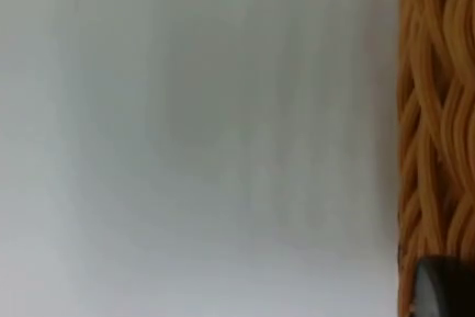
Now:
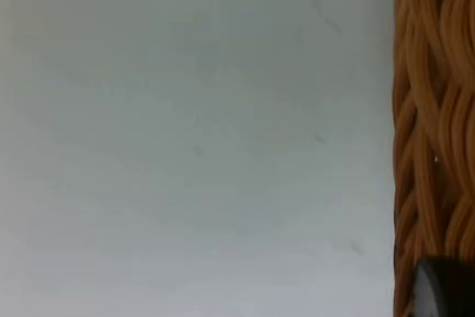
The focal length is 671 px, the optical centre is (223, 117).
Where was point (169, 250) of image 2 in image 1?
[304, 293]
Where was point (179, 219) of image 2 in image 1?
[316, 249]
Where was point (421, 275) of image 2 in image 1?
on the gripper
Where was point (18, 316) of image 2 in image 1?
out of view
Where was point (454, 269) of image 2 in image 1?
on the gripper
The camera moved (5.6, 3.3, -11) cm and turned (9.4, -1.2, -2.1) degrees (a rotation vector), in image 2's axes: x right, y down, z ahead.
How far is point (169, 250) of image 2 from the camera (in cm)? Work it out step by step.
Same point in image 1: (304, 293)
Lens distortion: small
With the camera's turn undone = (304, 293) rotated by (-9.4, 1.2, 2.1) degrees = (315, 421)
Shift in y = 421 - 250 = 171 px
Pixels from centre = 421 - 117 = 304 px
Depth = (focal length * move down - pixels from centre * move ahead) / shift = (671 * 3.3 - 304 * (-11)) / 171 = (2214.3 - (-3344)) / 171 = 5558.3 / 171 = 32.5 cm
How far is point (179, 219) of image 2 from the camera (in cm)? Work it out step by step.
Same point in image 1: (316, 249)
Lens distortion: small
With the camera's turn undone = (316, 249) rotated by (-9.4, 1.2, 2.1) degrees = (328, 373)
Shift in y = 373 - 219 = 154 px
Pixels from centre = 373 - 117 = 256 px
Depth = (focal length * move down - pixels from centre * move ahead) / shift = (671 * 3.3 - 256 * (-11)) / 154 = (2214.3 - (-2816)) / 154 = 5030.3 / 154 = 32.7 cm
